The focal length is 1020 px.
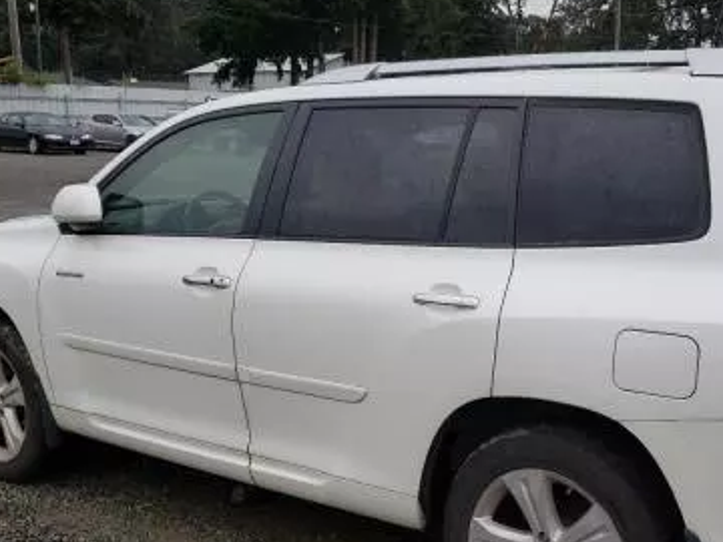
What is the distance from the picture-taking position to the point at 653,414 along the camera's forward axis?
99.0 inches

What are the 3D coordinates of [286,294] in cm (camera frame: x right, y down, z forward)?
(-24, 8, 335)

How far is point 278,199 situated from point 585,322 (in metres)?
1.34

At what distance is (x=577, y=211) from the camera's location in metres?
2.86

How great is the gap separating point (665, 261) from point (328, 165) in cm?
131

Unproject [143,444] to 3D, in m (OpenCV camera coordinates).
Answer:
(-0.83, 0.67, 3.99)

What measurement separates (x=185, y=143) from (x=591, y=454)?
211cm

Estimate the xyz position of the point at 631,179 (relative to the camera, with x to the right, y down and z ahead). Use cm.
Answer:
(75, -25, 279)

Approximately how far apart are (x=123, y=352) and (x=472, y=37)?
6515cm

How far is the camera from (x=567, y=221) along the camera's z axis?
2.87 meters

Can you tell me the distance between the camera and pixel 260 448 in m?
3.54

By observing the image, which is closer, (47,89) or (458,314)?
(458,314)

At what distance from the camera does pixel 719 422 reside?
2.42 metres

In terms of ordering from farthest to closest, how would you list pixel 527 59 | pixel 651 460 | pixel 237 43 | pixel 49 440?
pixel 237 43, pixel 49 440, pixel 527 59, pixel 651 460

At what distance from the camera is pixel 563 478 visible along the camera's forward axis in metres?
2.74

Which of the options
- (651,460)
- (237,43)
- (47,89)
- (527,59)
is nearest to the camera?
(651,460)

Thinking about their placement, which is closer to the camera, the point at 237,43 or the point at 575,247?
the point at 575,247

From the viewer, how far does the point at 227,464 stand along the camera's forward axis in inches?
144

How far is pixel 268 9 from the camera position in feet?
168

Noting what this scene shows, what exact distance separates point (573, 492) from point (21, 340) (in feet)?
8.70

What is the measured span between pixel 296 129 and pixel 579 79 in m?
1.08

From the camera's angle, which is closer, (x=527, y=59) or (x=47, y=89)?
(x=527, y=59)

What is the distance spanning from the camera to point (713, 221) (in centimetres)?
259
